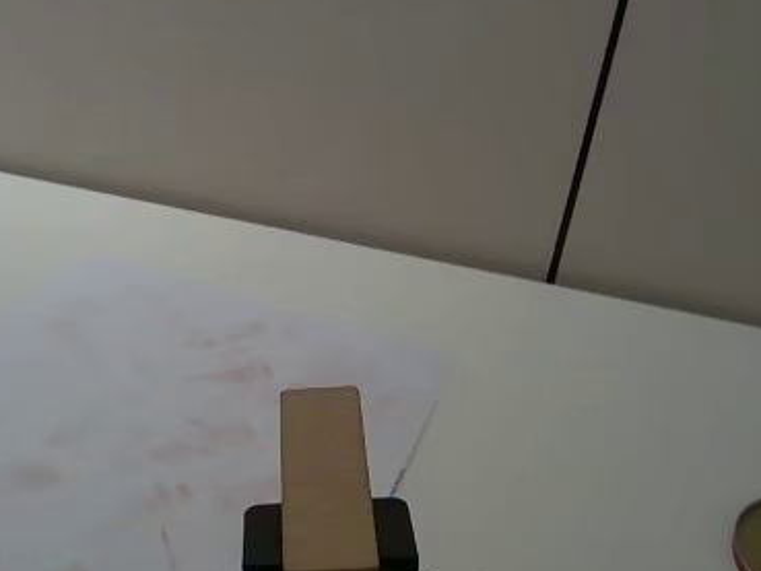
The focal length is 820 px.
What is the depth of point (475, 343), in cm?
39.5
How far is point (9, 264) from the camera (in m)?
0.425
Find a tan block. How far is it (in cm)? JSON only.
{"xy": [324, 510], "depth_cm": 16.3}
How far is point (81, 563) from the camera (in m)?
0.277
